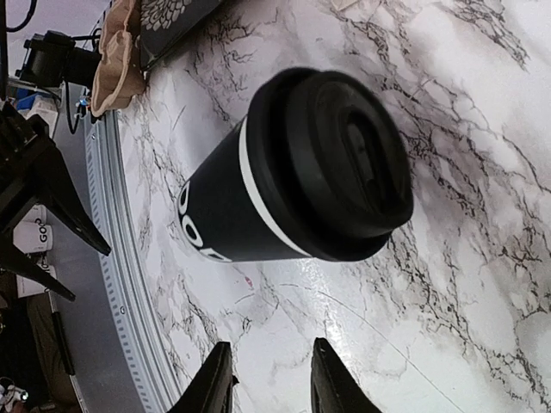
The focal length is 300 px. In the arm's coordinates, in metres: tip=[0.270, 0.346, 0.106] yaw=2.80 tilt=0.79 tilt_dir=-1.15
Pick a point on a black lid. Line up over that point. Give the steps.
Black lid: at (349, 158)
Going straight down, the gripper lands at: (358, 298)
Error right in the image ≈ 0.024 m (measured in the arm's xy plane; from this camera angle, the point appears left of the landing spot)
Error up in the image ≈ 0.067 m
Image right, in the arm's axes = (cos(yaw), sin(yaw)) = (cos(2.80), sin(2.80)) = (-0.942, 0.335)
Image up, in the arm's axes = (-sin(yaw), cos(yaw)) = (-0.335, -0.942)
Move = error right * image right + error up * image up = 0.024 * (-0.942, 0.335) + 0.067 * (-0.335, -0.942) = (-0.045, -0.055) m
Target = tip + move = (0.270, 0.346) + (-0.045, -0.055) = (0.225, 0.291) m
Length of the move = sqrt((-0.045)^2 + (-0.055)^2) = 0.071 m
Already lined up (within 0.02 m)? 0.071 >= 0.02, so no
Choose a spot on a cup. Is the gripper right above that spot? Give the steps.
Cup: at (308, 178)
Going straight down, the gripper lands at: (358, 298)
Error right in the image ≈ 0.013 m (measured in the arm's xy plane; from this camera angle, the point appears left of the landing spot)
Error up in the image ≈ 0.060 m
Image right, in the arm's axes = (cos(yaw), sin(yaw)) = (cos(2.80), sin(2.80)) = (-0.942, 0.335)
Image up, in the arm's axes = (-sin(yaw), cos(yaw)) = (-0.335, -0.942)
Move = error right * image right + error up * image up = 0.013 * (-0.942, 0.335) + 0.060 * (-0.335, -0.942) = (-0.032, -0.052) m
Target = tip + move = (0.270, 0.346) + (-0.032, -0.052) = (0.238, 0.294) m
Length of the move = sqrt((-0.032)^2 + (-0.052)^2) = 0.061 m
Lined up (within 0.02 m)? 0.061 >= 0.02, so no
